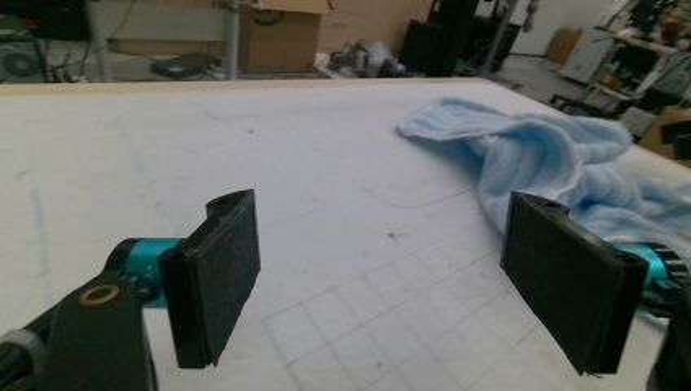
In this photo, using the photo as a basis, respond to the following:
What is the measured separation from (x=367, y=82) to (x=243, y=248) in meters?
0.443

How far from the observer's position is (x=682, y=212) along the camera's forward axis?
309 mm

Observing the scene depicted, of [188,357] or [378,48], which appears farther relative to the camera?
[378,48]

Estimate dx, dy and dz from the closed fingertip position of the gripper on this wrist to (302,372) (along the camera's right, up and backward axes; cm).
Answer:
(-2.7, -6.4, -2.9)

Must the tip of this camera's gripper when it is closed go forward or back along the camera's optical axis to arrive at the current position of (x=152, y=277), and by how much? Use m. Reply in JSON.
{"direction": "back", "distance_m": 0.041}

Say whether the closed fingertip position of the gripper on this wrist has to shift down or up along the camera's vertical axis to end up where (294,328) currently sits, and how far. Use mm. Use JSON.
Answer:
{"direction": "down", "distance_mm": 52}

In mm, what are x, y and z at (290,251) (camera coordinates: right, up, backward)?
(-30, -31, -196)

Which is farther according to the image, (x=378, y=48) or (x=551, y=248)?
(x=378, y=48)

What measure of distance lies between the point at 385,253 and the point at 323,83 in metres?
0.300

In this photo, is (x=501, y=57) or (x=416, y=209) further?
(x=501, y=57)

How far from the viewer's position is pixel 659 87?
289.0 cm

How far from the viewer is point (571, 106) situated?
10.310 ft

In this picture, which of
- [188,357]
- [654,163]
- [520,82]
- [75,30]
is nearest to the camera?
[188,357]

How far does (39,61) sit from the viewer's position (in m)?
1.199

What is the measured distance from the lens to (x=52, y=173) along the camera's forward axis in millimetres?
207

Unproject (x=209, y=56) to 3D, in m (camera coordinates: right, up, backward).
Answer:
(-0.852, 0.871, -2.200)

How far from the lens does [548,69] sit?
404.6 centimetres

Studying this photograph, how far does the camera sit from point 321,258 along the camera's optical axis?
197 millimetres

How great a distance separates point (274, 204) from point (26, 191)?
134mm

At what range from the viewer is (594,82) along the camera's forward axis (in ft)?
10.760

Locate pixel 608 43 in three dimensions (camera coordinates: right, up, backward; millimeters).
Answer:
(2468, 1430, -3291)

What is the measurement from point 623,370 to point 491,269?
78 millimetres

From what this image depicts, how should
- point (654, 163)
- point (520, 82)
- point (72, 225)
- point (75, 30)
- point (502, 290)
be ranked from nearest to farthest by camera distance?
1. point (72, 225)
2. point (502, 290)
3. point (654, 163)
4. point (75, 30)
5. point (520, 82)

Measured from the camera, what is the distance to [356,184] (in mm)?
267

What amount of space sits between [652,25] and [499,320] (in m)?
4.009

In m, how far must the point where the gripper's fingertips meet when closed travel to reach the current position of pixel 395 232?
0.120

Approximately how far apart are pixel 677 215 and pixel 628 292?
344mm
